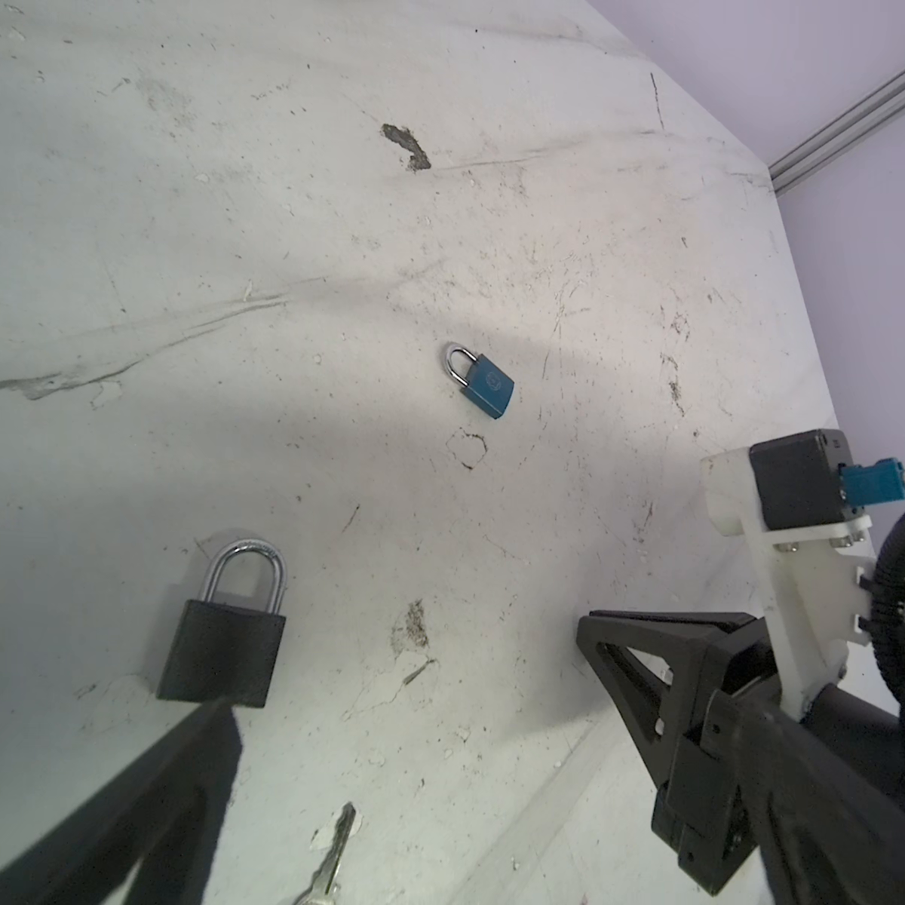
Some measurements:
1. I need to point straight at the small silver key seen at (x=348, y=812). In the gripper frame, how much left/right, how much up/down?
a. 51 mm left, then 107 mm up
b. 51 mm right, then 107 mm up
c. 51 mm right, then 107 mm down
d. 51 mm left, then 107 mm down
d
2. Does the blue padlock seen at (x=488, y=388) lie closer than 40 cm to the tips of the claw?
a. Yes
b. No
a
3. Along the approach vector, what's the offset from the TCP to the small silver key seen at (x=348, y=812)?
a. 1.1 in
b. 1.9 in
b
